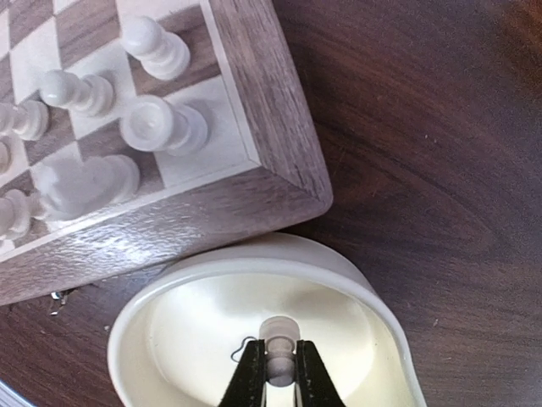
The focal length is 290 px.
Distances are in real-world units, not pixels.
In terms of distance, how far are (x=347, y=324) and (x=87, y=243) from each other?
116 mm

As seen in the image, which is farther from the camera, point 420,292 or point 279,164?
point 420,292

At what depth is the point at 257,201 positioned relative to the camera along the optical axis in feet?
0.311

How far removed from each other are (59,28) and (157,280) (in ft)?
0.361

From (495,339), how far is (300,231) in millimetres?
160

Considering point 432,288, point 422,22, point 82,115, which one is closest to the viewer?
point 82,115

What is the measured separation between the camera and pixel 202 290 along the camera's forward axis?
0.112 metres

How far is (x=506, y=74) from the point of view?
0.360 ft

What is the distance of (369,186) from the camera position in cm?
11.9

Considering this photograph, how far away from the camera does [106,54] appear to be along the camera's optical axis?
0.084m

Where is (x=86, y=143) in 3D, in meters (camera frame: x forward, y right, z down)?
(0.090, -0.070, -0.021)

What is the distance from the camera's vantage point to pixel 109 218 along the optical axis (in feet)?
0.313

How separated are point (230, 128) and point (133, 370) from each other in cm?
10.8

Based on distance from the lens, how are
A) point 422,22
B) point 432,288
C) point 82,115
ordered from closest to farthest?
point 82,115 → point 422,22 → point 432,288

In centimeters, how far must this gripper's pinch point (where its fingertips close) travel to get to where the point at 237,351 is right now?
3.7

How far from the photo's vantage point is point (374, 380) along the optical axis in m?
0.113

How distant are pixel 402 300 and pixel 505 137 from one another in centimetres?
10.2

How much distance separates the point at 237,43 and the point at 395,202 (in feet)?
0.300

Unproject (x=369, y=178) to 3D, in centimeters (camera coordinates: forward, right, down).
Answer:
(11.8, 4.1, -1.0)

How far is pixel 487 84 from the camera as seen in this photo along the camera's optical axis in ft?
0.364

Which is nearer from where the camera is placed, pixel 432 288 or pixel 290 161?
pixel 290 161

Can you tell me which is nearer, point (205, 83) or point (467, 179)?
point (205, 83)

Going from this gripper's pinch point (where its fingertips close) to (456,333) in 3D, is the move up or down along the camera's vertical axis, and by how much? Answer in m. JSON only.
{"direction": "down", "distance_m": 0.024}

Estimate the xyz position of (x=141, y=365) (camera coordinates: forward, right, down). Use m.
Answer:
(0.105, -0.060, 0.074)

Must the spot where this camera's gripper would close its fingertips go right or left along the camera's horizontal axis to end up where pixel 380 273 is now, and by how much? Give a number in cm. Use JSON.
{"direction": "right", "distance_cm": 4.8}

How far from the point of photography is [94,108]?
81mm

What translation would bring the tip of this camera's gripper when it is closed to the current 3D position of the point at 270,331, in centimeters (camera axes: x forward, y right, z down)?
(0.2, -0.3, -0.9)
